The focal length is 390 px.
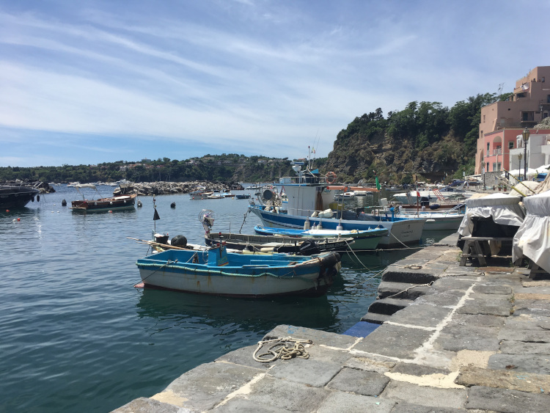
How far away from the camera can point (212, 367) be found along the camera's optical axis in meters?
4.89

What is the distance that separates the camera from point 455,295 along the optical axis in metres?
7.21

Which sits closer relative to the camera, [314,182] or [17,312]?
[17,312]

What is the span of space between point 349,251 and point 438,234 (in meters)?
10.1

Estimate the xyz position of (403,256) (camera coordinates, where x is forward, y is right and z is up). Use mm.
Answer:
(20016, 6544, -2536)

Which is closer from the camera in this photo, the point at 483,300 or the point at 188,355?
the point at 483,300

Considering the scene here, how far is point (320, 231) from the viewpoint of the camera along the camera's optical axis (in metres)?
20.6

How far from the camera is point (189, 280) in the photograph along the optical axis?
13.0 m

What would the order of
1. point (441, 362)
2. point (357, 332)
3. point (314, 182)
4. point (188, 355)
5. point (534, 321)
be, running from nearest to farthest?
1. point (441, 362)
2. point (534, 321)
3. point (357, 332)
4. point (188, 355)
5. point (314, 182)

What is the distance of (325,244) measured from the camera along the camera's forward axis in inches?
677

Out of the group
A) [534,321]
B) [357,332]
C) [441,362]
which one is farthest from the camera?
[357,332]

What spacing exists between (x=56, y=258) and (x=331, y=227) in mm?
14981

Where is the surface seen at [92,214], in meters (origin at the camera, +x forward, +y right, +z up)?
(47.59, -22.12, -0.98)

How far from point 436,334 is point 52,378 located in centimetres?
743

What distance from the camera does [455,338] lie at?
5.31 meters

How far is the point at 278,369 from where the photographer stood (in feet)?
15.4

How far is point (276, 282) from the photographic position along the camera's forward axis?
12.2 metres

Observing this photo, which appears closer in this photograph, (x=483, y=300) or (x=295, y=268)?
(x=483, y=300)

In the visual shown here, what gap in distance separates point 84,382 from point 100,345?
6.14 feet

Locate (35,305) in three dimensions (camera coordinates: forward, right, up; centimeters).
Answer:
(1292, -786, -325)

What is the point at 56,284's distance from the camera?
15680 mm

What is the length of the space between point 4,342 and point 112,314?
2.77 metres

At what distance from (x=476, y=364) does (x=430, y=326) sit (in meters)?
1.36
